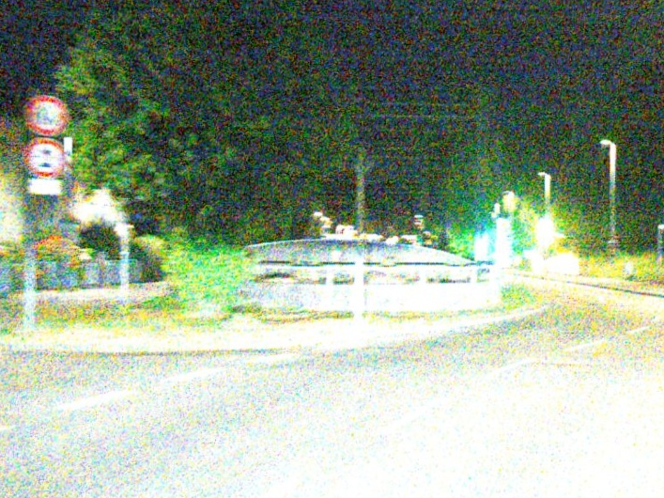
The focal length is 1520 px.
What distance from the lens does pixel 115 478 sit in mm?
10423

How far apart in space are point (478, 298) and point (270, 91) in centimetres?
990

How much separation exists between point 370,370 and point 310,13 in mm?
10614

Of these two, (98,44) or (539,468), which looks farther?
(98,44)

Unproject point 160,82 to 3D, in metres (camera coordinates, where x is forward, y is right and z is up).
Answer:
(26.88, -2.99, 2.78)

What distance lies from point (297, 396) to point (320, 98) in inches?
458

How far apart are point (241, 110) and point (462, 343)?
555cm

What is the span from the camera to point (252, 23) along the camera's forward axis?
1094 inches

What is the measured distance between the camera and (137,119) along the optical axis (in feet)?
91.9

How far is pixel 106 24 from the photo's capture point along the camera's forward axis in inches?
1140

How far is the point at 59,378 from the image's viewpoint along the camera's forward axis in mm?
18038

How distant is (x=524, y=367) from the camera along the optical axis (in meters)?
20.3

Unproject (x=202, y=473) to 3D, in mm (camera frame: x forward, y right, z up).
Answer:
(10500, -876, -1457)

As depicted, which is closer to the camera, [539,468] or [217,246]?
[539,468]

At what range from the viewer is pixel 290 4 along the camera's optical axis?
29373 mm

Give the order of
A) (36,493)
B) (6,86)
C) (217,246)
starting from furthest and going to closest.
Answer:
(6,86), (217,246), (36,493)

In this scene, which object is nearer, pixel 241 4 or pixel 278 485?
pixel 278 485

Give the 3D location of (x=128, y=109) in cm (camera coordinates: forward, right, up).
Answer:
(2784, -366, 241)

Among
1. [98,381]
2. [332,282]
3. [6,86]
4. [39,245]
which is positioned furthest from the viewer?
[6,86]

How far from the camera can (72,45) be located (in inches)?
943

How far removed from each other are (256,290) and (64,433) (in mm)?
20867

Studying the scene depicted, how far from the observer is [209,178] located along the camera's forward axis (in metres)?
27.4

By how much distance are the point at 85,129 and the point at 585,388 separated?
13.5 meters
